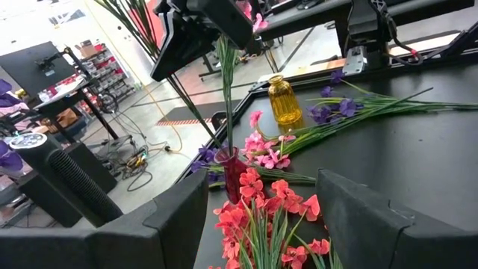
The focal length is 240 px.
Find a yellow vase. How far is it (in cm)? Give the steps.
Position in the image: (284, 99)
Edges: (271, 106), (295, 96)
Size in the image = sqrt((295 - 271)^2 + (106 - 96)^2) = 26 px
Physical size ≈ 5.9 cm
Distance from the camera = focal length * physical size / size in the image = 240 * 5.9 / 26 = 54.5 cm
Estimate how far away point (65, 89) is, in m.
2.67
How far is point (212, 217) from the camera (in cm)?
42.7
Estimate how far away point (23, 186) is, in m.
1.94
